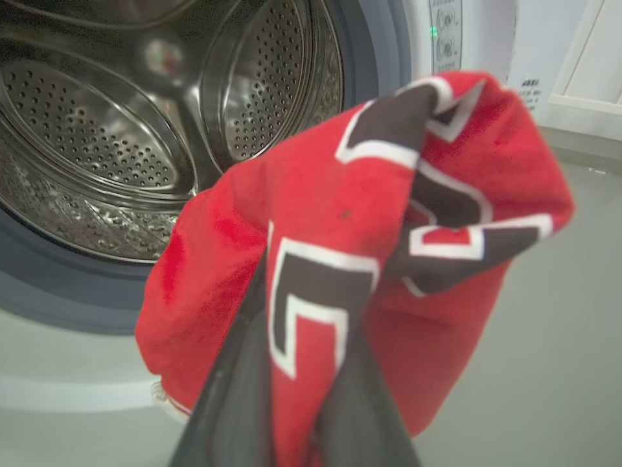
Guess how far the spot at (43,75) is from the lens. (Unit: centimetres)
43.5
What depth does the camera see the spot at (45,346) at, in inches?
9.8
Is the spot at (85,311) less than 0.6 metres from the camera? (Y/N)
Y
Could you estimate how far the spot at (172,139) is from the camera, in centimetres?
54.8
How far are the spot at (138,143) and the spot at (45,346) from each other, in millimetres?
388
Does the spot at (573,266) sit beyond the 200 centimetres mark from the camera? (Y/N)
N
